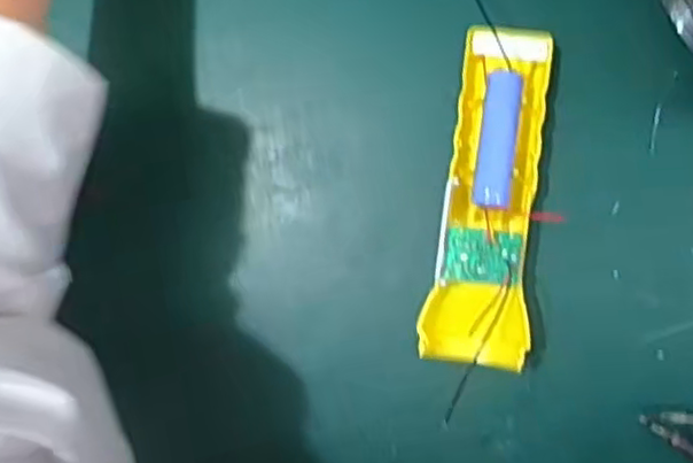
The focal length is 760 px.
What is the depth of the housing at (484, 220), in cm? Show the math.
Endpoints: (504, 28), (472, 366)
Actual size ≈ 16.8 cm
Size in pixels = √((504 − 472)² + (366 − 28)²) = 340 px
Distance = focal length × actual size ÷ size in pixels = 760 × 16.8 ÷ 340 = 37.6 cm
